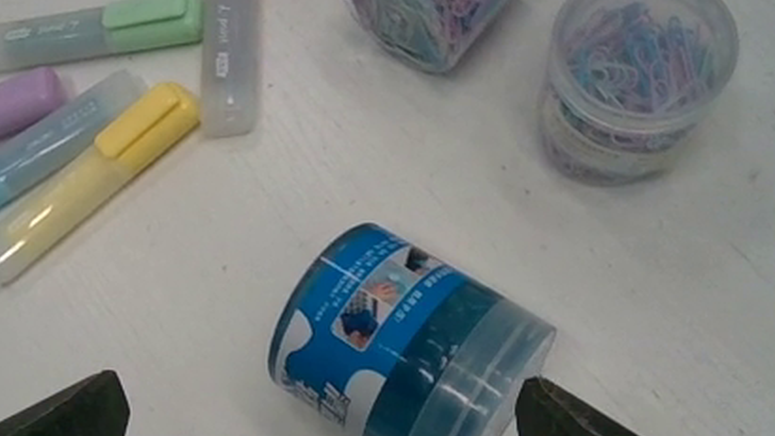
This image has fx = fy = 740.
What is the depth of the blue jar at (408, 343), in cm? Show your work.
Actual size ≈ 5.9 cm
Endpoints: (354, 435), (454, 268)
Apparent size = √((454 - 354)² + (435 - 268)²) = 195 px
Depth = focal length × actual size / apparent size = 740 × 5.9 / 195 = 22.4 cm
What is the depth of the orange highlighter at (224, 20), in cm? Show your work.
Actual size ≈ 2.3 cm
Endpoints: (206, 20), (259, 20)
Apparent size = 259 - 206 = 53 px
Depth = focal length × actual size / apparent size = 740 × 2.3 / 53 = 32.1 cm
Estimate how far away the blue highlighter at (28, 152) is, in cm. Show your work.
Actual size ≈ 2.3 cm
Endpoints: (17, 135), (44, 178)
Apparent size = √((44 - 17)² + (178 - 135)²) = 51 px
Depth = focal length × actual size / apparent size = 740 × 2.3 / 51 = 33.4 cm
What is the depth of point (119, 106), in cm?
32.6
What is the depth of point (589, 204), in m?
0.280
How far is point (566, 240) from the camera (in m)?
0.278
